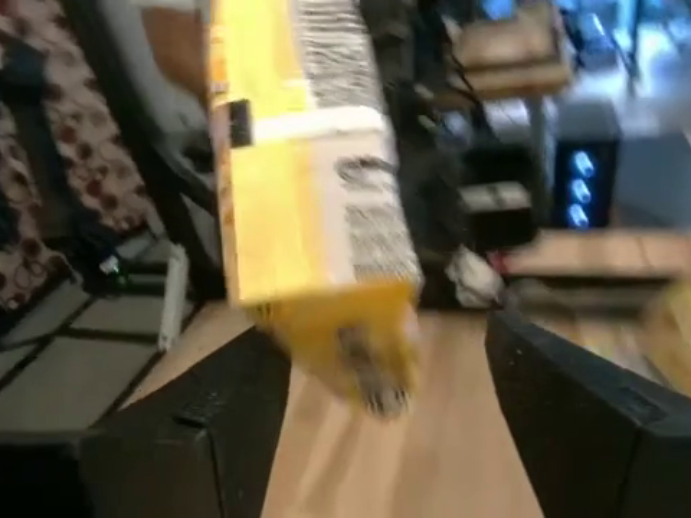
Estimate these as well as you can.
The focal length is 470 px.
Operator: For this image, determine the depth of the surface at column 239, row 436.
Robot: Looks like 3 inches.
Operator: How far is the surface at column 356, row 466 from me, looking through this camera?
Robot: That's 18 inches.
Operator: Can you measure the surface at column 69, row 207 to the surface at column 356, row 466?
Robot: Around 26 inches.
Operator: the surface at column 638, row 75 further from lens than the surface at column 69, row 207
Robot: Yes.
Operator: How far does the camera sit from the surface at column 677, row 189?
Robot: About 95 inches.
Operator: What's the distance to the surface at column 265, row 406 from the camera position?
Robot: The depth is 3 inches.
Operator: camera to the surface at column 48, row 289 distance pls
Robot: It's roughly 108 inches from the lens.
